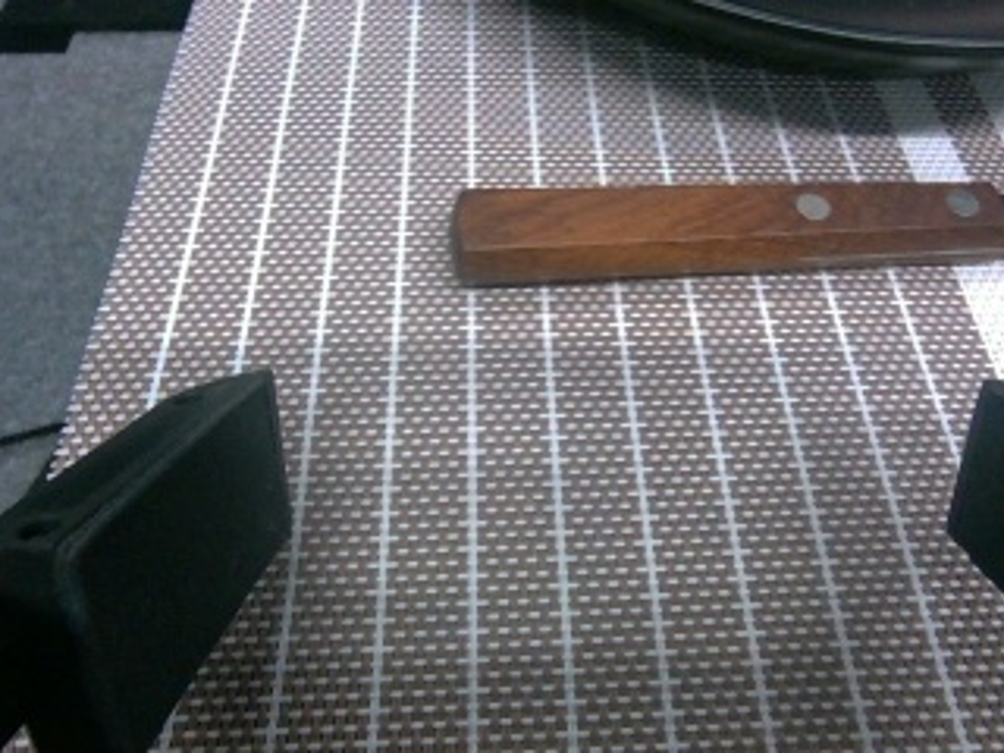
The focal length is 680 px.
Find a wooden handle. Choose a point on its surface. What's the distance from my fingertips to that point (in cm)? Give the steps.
Where the fingertips would meet: pixel (613, 422), depth ≈ 11.4 cm
Wooden handle: pixel (654, 230), depth ≈ 11.4 cm
Forward = object depth - fingertip depth = 11.4 - 11.4 = 0.0 cm
Right of the fingertips ≈ 0.7 cm
Down from the fingertips ≈ -3.2 cm
Distance = √(forward² + right² + down²) = √(0.0² + 0.7² + (-3.2)²) = 3.3 cm
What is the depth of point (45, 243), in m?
0.901
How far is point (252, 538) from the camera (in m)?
0.079
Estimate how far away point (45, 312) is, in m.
0.852
